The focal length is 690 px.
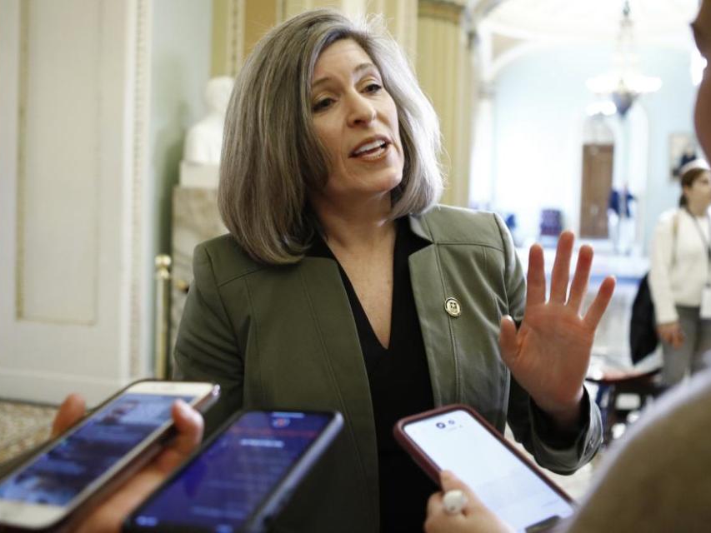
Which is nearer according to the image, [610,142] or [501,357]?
[501,357]

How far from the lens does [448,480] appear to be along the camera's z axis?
82cm

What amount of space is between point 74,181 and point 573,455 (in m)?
4.37

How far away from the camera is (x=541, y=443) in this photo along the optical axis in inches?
48.8

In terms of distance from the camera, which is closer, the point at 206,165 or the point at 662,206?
the point at 206,165

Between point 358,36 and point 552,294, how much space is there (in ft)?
2.20

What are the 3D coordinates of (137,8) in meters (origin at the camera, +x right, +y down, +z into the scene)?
(-1.48, -1.76, 4.70)

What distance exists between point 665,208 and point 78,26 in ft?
46.3

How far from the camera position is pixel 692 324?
13.6ft

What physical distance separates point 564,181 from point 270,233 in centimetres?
1679

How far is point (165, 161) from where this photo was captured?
5.15 metres

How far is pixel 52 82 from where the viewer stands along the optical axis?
15.7 feet

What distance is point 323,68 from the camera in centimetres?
135

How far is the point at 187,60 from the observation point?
537 cm

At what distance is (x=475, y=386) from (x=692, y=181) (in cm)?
344

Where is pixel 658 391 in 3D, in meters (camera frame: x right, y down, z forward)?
(1.79, 0.74, 4.02)

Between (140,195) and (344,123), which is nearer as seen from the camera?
(344,123)

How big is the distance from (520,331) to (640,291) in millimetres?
3473

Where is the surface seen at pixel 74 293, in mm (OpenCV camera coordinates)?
(-1973, 190, 4852)

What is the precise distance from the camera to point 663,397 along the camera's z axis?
1.58 ft

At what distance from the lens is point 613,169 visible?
55.2 ft

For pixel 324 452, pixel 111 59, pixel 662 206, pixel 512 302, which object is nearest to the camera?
pixel 324 452

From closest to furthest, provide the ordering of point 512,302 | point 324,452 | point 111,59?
point 324,452 < point 512,302 < point 111,59
